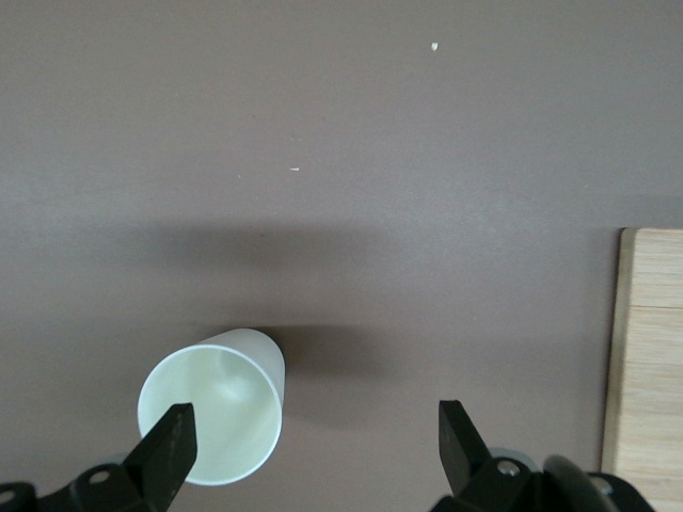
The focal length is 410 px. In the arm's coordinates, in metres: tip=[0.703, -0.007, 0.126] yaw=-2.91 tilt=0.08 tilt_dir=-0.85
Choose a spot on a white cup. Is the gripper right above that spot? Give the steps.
White cup: pixel (231, 373)
Spot straight below the gripper: (334, 335)
Error right in the picture ≈ -0.074 m
Error up in the picture ≈ -0.027 m
Picture right, in the arm's axes = (cos(yaw), sin(yaw)) = (cos(-2.91), sin(-2.91)) = (-0.973, -0.230)
Picture up, in the arm's axes = (-sin(yaw), cos(yaw)) = (0.230, -0.973)
Move = error right × picture right + error up × picture up = -0.074 × (-0.973, -0.230) + (-0.027) × (0.230, -0.973) = (0.066, 0.043) m
Target = tip + move = (0.703, -0.007) + (0.066, 0.043) = (0.769, 0.036) m
Distance to move = √(0.066² + 0.043²) = 0.079 m
Lined up (within 0.02 m)? 0.079 ≥ 0.02, so no
